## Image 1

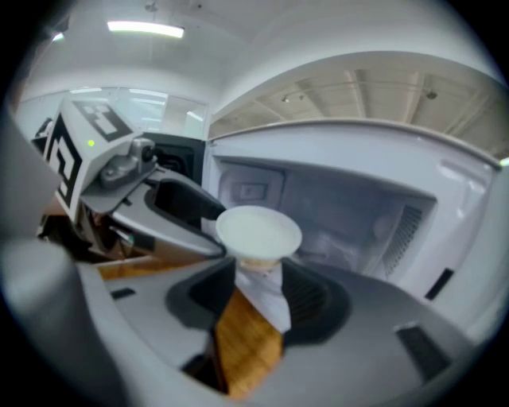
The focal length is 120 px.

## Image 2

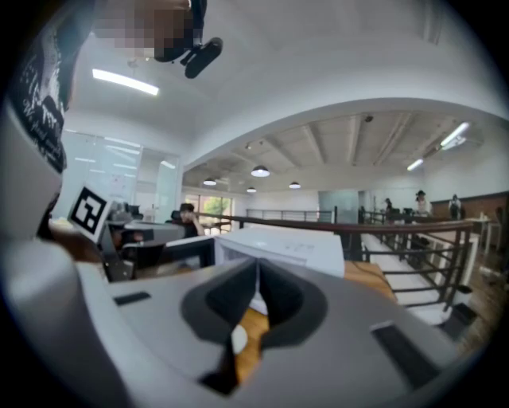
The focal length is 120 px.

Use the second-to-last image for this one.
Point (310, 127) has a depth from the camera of 78 millimetres.
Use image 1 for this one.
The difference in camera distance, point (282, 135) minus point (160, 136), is -55 millimetres.
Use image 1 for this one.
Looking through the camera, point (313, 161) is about 82 millimetres away.
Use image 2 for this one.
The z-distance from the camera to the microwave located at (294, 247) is 336 millimetres.
